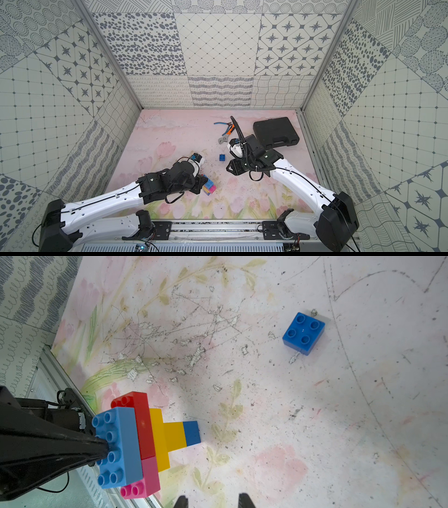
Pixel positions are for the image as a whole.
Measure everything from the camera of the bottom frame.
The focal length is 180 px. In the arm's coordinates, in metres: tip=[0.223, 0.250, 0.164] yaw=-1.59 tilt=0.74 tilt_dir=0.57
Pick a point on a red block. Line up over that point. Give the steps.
Red block: pixel (146, 436)
Going straight down, the gripper lands at: (265, 460)
Error right in the image: about -0.100 m
Error up in the image: about 0.028 m
Image right, in the arm's axes = (cos(yaw), sin(yaw)) = (cos(-1.59), sin(-1.59)) = (-0.019, -1.000)
Image up, in the arm's axes = (-sin(yaw), cos(yaw)) = (1.000, -0.019)
Move = error right * image right + error up * image up = -0.100 * (-0.019, -1.000) + 0.028 * (1.000, -0.019) = (0.030, 0.099) m
Goal = tip + move = (0.223, 0.250) + (0.030, 0.099) = (0.253, 0.349) m
Length of the move = sqrt(0.030^2 + 0.099^2) = 0.103 m
Lined up before the move (within 0.02 m)? 0.103 >= 0.02, so no
